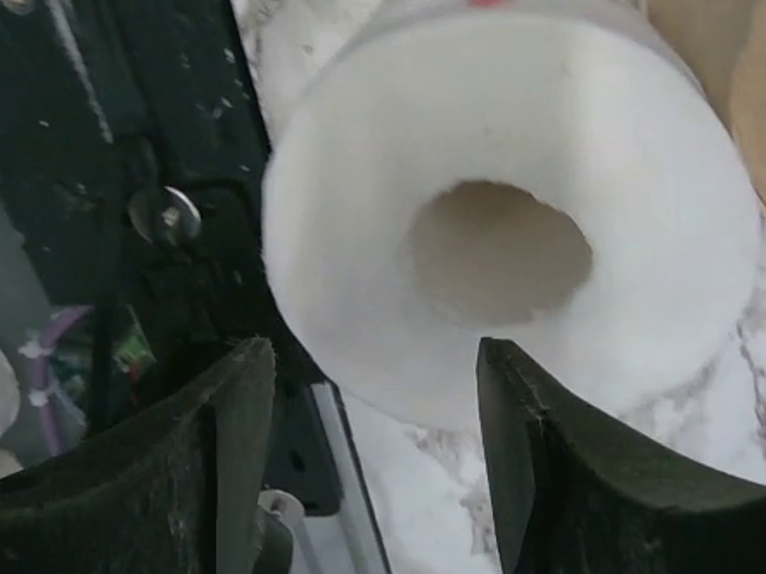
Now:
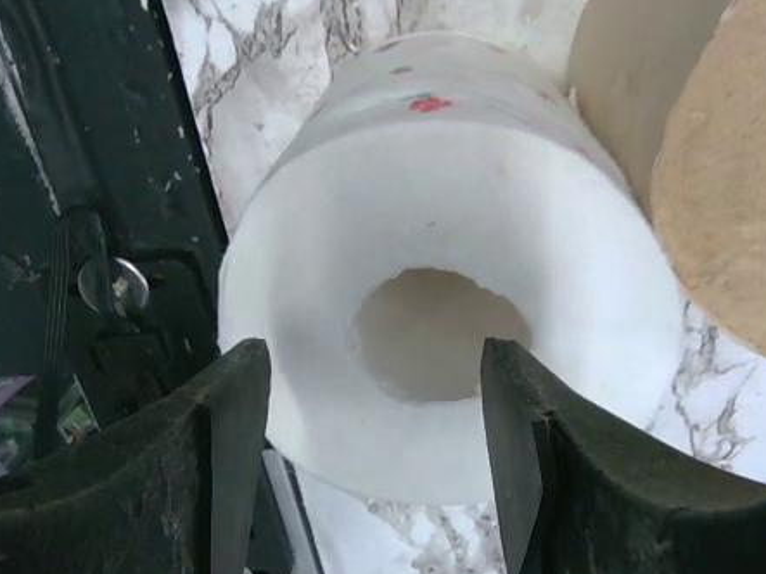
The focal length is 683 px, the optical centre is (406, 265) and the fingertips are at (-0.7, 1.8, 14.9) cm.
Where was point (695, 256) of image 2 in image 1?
out of view
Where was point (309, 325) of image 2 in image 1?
[358, 245]
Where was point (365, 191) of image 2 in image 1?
[416, 93]
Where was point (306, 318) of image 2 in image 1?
[355, 238]
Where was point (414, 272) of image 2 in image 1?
[469, 185]
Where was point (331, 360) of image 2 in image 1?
[380, 283]
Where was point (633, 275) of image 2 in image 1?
[707, 189]
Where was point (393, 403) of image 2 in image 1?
[446, 328]
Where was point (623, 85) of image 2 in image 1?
out of view
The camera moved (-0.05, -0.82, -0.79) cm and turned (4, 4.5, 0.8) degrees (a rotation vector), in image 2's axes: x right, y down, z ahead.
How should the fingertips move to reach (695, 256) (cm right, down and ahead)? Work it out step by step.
Same point in image 1: out of view, so can't triangulate
Depth by eye: about 15.5 cm
Right of the camera = (x - centre x) * depth / focal length = (695 - 406) * 15.5 / 683 = 6.6 cm
Down from the camera = (y - centre y) * depth / focal length = (256 - 265) * 15.5 / 683 = -0.2 cm
Offset = (right, down, depth) - fingertips = (6.6, -0.2, 15.5) - (-0.7, 1.8, 14.9) = (7.3, -2.0, 0.6) cm
Between the fingers? no
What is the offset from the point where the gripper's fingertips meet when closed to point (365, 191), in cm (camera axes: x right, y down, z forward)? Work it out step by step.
Same point in image 1: (416, 93)
Lens distortion: small
With the camera's turn undone = (416, 93) rotated by (-4, -4.5, -0.8) degrees = (360, 143)
Shift in y = 143 - 191 = -48 px
Pixels from centre = 143 - 265 = -122 px
Depth = (focal length * move down - pixels from centre * move ahead) / shift = (683 * (-0.82) - (-122) * (-0.79)) / (-48) = (-560.06 - 96.38) / (-48) = -656.44 / (-48) = 13.7 cm
Right of the camera = (x - centre x) * depth / focal length = (365 - 406) * 13.7 / 683 = -0.8 cm
Down from the camera = (y - centre y) * depth / focal length = (191 - 265) * 13.7 / 683 = -1.5 cm
Offset = (right, down, depth) - fingertips = (-0.8, -1.5, 13.7) - (-0.7, 1.8, 14.9) = (-0.1, -3.3, -1.2) cm
Between the fingers? no
